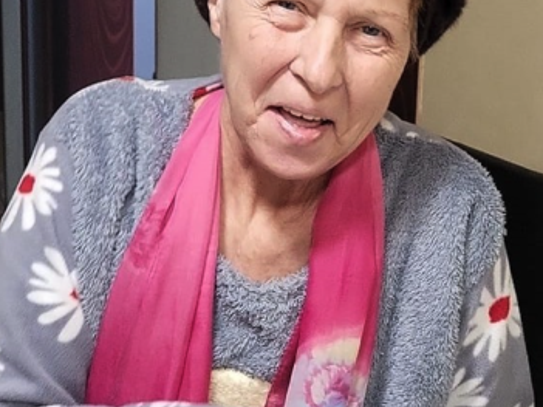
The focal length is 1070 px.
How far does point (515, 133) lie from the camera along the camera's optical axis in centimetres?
133

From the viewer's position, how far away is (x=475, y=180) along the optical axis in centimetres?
107

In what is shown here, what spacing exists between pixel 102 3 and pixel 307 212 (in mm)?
1985

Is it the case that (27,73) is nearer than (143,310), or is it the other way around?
(143,310)

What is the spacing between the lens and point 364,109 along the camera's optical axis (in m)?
0.95

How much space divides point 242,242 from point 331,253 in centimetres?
9

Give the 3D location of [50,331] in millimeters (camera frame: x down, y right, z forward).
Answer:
(112, -194, 932)

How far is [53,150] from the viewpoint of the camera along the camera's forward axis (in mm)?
970

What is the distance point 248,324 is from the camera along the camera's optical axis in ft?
3.30

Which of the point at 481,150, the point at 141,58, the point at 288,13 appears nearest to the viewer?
the point at 288,13

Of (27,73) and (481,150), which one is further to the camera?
(27,73)

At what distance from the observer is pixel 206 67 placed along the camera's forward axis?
249 centimetres

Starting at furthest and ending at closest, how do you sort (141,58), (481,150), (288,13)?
(141,58) → (481,150) → (288,13)

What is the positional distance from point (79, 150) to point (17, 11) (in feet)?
6.54

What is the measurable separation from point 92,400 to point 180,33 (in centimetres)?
177

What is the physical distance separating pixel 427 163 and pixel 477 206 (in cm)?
7

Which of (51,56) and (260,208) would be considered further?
(51,56)

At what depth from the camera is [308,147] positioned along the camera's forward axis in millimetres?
936

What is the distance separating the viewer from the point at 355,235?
1018mm

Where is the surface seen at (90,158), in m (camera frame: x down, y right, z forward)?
(-0.04, -0.16, 0.97)

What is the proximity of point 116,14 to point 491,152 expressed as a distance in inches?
66.2

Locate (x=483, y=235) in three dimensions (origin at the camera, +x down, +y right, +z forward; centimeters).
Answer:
(3, 21, 105)

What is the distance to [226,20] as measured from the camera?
951 millimetres
